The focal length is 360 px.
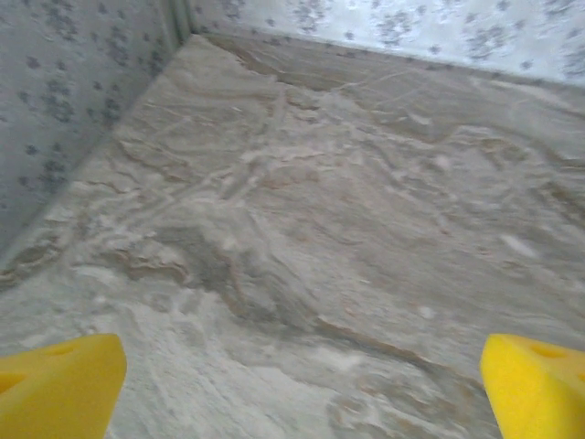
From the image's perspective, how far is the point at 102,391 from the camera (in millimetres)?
85

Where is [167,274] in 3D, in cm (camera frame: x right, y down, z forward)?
(-11.1, 4.7, 30.7)

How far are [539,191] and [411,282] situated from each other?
177mm

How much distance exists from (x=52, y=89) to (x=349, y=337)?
0.391 meters

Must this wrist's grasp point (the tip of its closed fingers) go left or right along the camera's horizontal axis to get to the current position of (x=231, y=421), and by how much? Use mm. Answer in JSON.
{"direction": "left", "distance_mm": 46}

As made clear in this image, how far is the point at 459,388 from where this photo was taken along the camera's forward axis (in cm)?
25.7

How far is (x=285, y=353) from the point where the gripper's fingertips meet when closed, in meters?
0.190

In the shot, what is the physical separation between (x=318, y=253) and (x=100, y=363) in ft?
0.802

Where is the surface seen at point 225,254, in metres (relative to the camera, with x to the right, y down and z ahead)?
(-0.063, 0.031, 0.318)

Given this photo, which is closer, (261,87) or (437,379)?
(437,379)

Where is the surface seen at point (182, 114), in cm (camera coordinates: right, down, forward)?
(-13.5, -12.4, 42.2)

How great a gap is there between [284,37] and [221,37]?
0.299 feet

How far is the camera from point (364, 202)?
351mm

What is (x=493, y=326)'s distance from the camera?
28.2 centimetres

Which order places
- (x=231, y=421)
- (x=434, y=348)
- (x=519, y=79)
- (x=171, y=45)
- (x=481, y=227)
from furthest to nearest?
1. (x=171, y=45)
2. (x=519, y=79)
3. (x=481, y=227)
4. (x=434, y=348)
5. (x=231, y=421)

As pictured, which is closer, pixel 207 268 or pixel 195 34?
pixel 207 268

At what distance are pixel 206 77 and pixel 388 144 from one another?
9.88 inches

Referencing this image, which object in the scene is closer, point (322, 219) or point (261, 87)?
point (322, 219)

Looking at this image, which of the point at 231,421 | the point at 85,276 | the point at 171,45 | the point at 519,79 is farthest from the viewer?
the point at 171,45

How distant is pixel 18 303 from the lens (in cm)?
29.3

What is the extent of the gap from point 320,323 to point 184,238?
5.71 inches

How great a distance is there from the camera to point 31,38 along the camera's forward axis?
343 millimetres

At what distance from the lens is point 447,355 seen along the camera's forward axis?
0.270 meters

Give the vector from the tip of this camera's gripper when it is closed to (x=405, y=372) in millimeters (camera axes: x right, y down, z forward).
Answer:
(79, 78, 170)

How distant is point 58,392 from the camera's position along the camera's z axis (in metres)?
0.070

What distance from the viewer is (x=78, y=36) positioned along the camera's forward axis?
0.390 m

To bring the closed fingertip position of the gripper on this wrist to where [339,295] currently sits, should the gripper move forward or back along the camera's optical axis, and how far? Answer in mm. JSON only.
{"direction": "forward", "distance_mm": 204}
